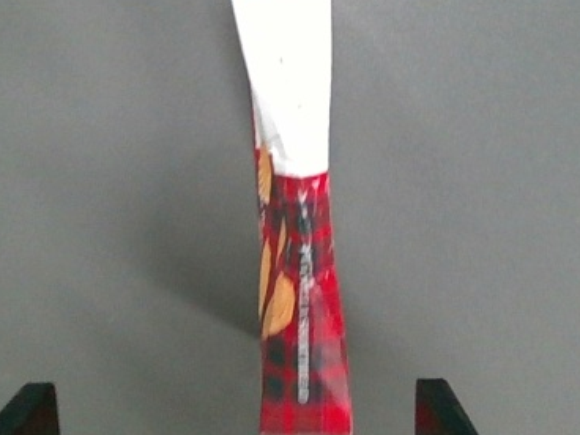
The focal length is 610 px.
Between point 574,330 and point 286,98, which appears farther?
point 574,330

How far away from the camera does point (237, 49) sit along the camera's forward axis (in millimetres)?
338

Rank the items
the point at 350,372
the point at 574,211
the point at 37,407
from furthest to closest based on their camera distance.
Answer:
the point at 350,372
the point at 574,211
the point at 37,407

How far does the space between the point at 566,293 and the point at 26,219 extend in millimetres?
323

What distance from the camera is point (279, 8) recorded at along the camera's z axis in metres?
0.232

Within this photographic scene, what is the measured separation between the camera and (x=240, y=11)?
0.235 m

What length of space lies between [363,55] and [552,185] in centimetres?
12.9

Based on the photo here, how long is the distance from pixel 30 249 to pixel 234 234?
4.94 inches

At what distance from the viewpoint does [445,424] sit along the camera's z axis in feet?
0.410

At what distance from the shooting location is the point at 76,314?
37.7 centimetres

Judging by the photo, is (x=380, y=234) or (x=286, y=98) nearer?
(x=286, y=98)

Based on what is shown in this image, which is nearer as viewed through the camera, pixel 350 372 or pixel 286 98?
pixel 286 98

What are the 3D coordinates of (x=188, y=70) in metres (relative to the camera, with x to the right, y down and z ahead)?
(-0.058, -0.083, 0.341)

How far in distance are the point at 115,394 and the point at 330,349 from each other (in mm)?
188

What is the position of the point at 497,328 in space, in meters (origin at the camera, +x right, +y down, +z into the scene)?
(0.123, 0.066, 0.367)

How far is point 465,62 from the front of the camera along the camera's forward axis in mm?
334

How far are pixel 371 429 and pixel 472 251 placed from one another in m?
0.128

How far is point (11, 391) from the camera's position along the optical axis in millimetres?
391

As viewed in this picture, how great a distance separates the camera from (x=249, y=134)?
13.69 inches

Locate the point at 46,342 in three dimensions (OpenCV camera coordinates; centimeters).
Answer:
(-15.3, 7.8, 38.2)

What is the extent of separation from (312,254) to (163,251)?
14.7 centimetres

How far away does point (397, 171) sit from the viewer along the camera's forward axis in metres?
0.349

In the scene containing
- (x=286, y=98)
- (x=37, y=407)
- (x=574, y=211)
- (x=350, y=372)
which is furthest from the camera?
(x=350, y=372)
